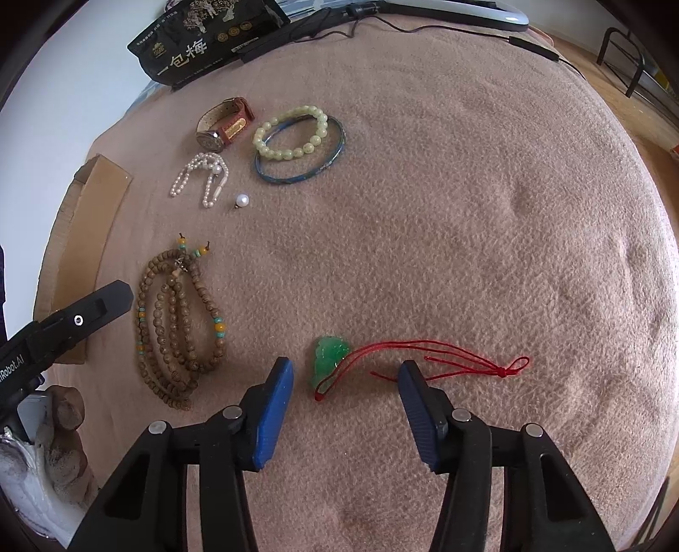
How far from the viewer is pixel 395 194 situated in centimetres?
14.0

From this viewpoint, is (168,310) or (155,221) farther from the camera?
(155,221)

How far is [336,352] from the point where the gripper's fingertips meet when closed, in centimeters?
0.8

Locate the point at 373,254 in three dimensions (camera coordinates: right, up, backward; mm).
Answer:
(17, 21, -137)

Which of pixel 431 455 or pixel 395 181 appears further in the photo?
pixel 395 181

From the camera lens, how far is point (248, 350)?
0.145 meters

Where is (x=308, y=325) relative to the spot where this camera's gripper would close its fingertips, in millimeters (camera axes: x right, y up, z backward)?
(-19, 20, -9)

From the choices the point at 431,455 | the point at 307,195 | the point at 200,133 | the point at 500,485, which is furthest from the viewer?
the point at 200,133

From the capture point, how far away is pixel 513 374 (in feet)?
0.352

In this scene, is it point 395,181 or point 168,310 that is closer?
point 395,181

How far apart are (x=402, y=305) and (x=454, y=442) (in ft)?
0.245

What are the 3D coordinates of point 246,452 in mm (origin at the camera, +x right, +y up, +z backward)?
(-28, -46, -63)

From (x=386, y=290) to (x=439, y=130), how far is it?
0.386ft

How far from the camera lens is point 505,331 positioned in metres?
0.113

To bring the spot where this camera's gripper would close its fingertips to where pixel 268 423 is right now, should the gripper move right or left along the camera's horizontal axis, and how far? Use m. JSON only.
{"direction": "left", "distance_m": 0.026}

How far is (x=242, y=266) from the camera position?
156 mm

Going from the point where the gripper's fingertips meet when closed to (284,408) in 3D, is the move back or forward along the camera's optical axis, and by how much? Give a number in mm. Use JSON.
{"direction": "back", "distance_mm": 29}

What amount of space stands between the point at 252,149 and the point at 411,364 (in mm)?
195

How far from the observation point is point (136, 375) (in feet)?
0.550

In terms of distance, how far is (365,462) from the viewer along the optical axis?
0.384 ft

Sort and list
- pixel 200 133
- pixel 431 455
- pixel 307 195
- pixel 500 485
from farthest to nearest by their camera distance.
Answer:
pixel 200 133 > pixel 307 195 > pixel 500 485 > pixel 431 455

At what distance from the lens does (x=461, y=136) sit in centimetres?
13.8

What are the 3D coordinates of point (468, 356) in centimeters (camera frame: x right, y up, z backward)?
(6.3, -3.0, -11.6)

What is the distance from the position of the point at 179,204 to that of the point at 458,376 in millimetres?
245

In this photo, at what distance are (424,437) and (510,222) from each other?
121 millimetres

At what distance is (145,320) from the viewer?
0.170 meters

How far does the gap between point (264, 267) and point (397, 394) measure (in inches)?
4.10
